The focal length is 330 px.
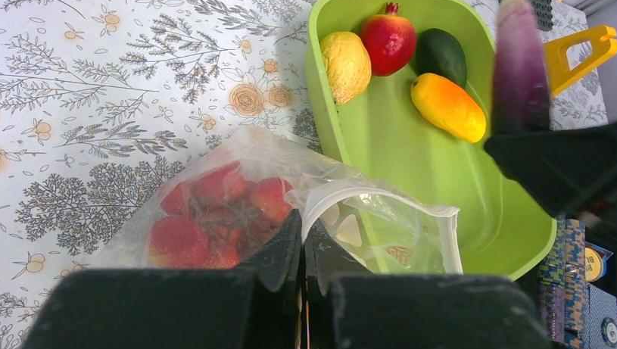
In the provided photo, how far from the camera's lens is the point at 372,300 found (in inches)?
1.25

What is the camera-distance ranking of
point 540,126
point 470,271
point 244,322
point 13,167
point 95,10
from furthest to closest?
point 470,271
point 95,10
point 13,167
point 540,126
point 244,322

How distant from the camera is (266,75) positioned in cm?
38.5

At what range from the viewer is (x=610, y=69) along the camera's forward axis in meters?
0.678

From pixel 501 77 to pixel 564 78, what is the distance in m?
0.215

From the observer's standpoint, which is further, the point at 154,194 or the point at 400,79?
the point at 400,79

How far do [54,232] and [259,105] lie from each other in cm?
22.7

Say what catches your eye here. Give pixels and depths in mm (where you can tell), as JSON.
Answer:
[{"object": "table", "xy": [100, 82], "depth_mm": 315}, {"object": "zip-top bag", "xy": [236, 196]}]

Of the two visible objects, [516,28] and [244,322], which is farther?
[516,28]

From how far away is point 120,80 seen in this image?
1.056 ft

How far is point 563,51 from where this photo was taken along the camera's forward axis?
41.6cm

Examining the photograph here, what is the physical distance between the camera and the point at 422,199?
0.426m

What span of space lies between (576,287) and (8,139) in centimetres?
66.4

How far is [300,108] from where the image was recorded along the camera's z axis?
0.391 meters

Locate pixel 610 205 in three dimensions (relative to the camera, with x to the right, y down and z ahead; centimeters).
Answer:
(19.4, 2.0, 20.7)

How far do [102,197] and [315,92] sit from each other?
226 millimetres

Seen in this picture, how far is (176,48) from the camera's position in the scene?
0.351 meters

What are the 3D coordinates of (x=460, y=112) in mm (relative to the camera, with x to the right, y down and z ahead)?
(199, -81, 424)
